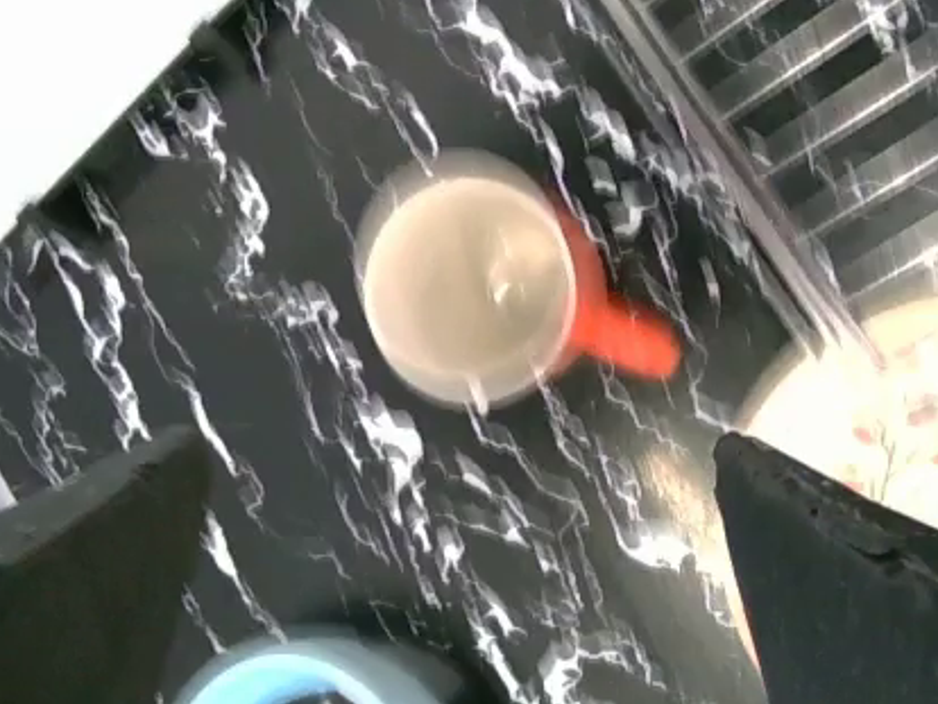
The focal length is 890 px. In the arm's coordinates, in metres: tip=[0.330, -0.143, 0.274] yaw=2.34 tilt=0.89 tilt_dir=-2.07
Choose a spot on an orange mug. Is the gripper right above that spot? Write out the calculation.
Orange mug: pixel (479, 275)
Going straight down, the gripper lands at: (641, 371)
Error right in the image ≈ -0.071 m
Error up in the image ≈ 0.036 m
Image right, in the arm's axes = (cos(yaw), sin(yaw)) = (cos(2.34), sin(2.34)) = (-0.696, 0.718)
Image up, in the arm's axes = (-sin(yaw), cos(yaw)) = (-0.718, -0.696)
Move = error right × image right + error up × image up = -0.071 × (-0.696, 0.718) + 0.036 × (-0.718, -0.696) = (0.024, -0.076) m
New position = tip + move = (0.330, -0.143) + (0.024, -0.076) = (0.354, -0.219) m
Length of the move = √(0.024² + (-0.076)²) = 0.080 m
Lined up (within 0.02 m)? 0.080 ≥ 0.02, so no
